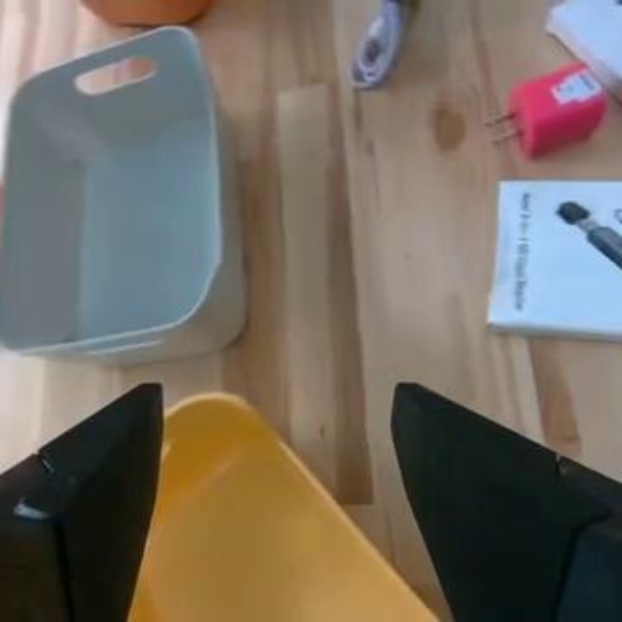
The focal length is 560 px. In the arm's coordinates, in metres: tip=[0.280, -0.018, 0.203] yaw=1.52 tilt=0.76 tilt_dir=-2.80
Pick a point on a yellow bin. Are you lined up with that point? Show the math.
Yellow bin: at (260, 555)
Spot straight below the gripper: (398, 479)
Error right in the image ≈ -0.078 m
Error up in the image ≈ -0.040 m
Image right, in the arm's axes = (cos(yaw), sin(yaw)) = (cos(1.52), sin(1.52)) = (0.051, 0.999)
Image up, in the arm's axes = (-sin(yaw), cos(yaw)) = (-0.999, 0.051)
Move = error right × image right + error up × image up = -0.078 × (0.051, 0.999) + (-0.040) × (-0.999, 0.051) = (0.036, -0.080) m
New position = tip + move = (0.280, -0.018) + (0.036, -0.080) = (0.316, -0.098) m
Length of the move = √(0.036² + (-0.080)²) = 0.088 m
Lined up (within 0.02 m)? 0.088 ≥ 0.02, so no
